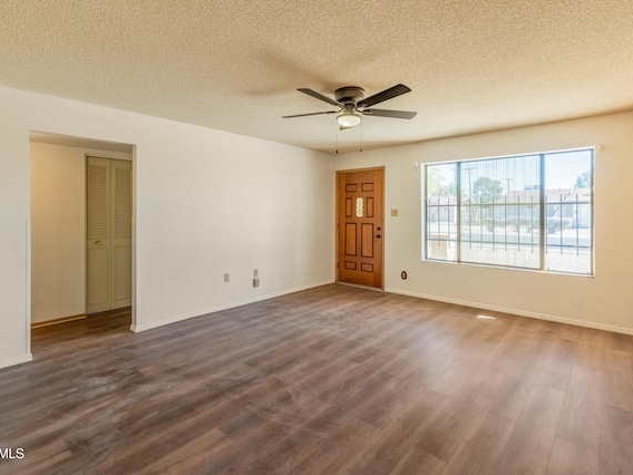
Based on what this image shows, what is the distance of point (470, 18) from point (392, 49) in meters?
0.52

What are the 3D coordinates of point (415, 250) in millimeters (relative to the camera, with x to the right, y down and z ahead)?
(1588, 207, 5615)

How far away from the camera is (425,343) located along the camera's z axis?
360 cm

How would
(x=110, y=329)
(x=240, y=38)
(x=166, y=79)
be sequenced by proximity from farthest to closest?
(x=110, y=329), (x=166, y=79), (x=240, y=38)

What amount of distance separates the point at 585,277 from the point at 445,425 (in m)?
3.22

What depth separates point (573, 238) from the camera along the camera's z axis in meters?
4.39

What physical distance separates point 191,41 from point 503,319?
4567 millimetres

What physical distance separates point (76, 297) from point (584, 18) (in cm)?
573

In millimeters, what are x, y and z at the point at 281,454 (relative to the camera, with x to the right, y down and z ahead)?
(-201, 1221, 1918)

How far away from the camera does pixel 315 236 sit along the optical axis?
6310 mm

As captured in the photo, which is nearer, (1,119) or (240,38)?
(240,38)

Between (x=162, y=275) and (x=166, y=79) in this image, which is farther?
(x=162, y=275)

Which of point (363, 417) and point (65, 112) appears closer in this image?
point (363, 417)

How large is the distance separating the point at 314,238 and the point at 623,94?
4369 millimetres

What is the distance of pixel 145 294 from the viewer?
392 centimetres

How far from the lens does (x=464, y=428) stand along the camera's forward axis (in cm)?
220

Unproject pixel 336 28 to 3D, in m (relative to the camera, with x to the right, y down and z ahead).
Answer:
(0.12, -1.31, 2.14)

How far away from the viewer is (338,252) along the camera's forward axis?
22.0ft

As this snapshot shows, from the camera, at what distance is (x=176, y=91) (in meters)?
3.14

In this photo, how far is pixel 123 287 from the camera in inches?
197

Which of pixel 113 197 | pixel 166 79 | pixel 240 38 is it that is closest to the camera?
pixel 240 38

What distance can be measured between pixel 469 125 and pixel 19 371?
5.44m

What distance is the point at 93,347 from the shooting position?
133 inches
